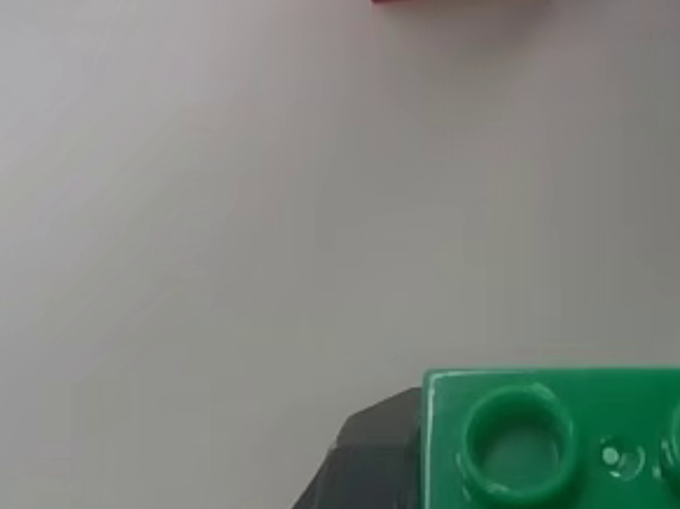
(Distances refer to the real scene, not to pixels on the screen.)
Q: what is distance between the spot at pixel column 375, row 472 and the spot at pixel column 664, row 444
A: approximately 24 mm
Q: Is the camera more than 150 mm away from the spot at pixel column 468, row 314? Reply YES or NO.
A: NO
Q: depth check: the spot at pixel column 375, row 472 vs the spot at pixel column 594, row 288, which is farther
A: the spot at pixel column 594, row 288
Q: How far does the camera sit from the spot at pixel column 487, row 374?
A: approximately 79 mm
